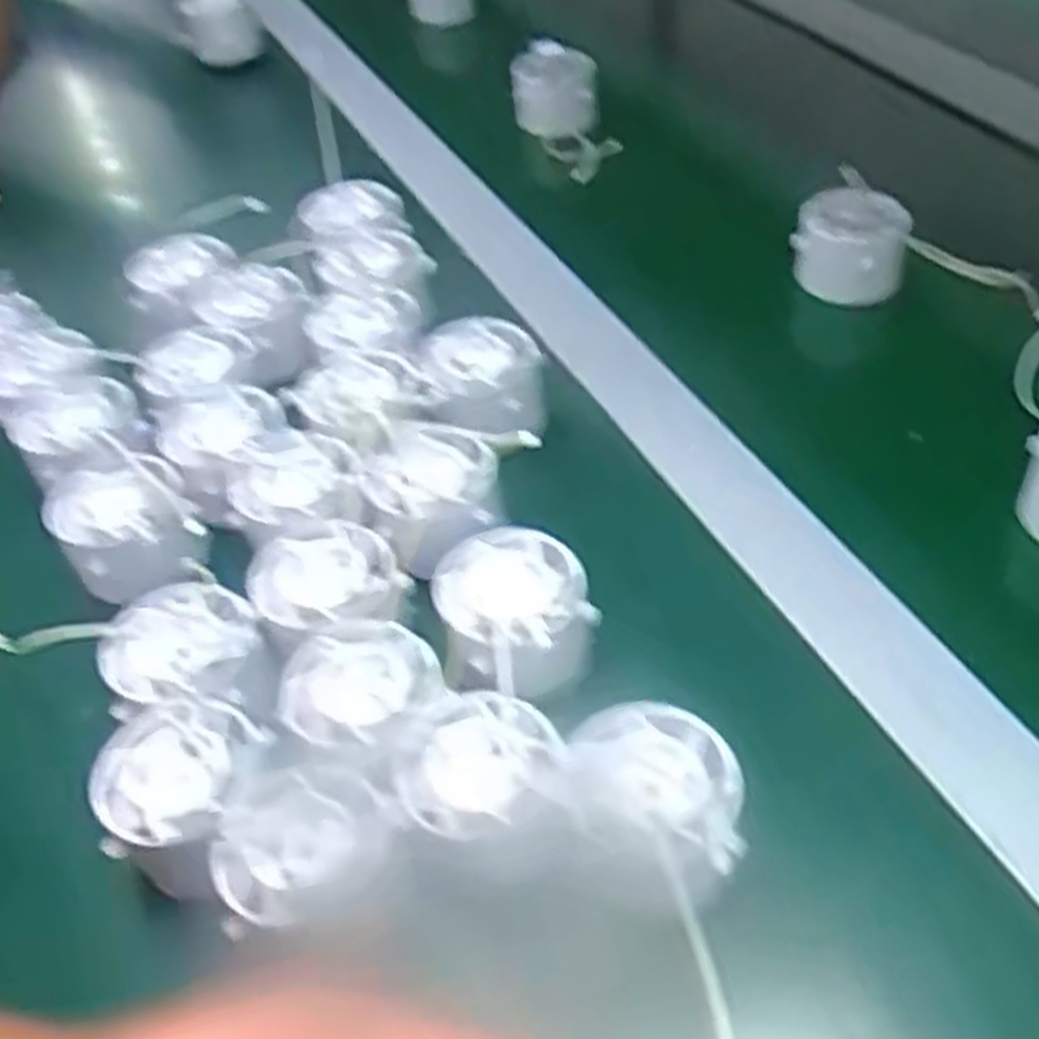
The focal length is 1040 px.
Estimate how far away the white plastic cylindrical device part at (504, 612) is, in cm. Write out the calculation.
Endpoints: (516, 526), (517, 697)
Real size ≈ 5.9 cm
Size in pixels = √((517 - 516)² + (697 - 526)²) = 171 px
Depth = focal length × real size / size in pixels = 1040 × 5.9 / 171 = 35.9 cm
